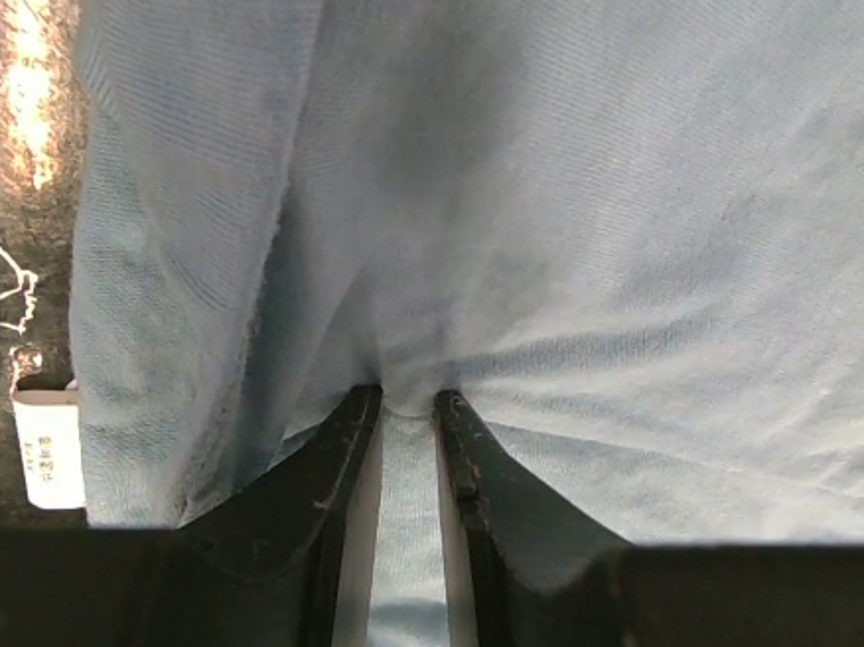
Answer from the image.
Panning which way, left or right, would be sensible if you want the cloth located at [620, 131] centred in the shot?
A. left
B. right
B
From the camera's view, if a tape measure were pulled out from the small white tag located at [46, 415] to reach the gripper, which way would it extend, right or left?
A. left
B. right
B
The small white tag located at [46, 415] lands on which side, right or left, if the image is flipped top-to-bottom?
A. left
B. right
A
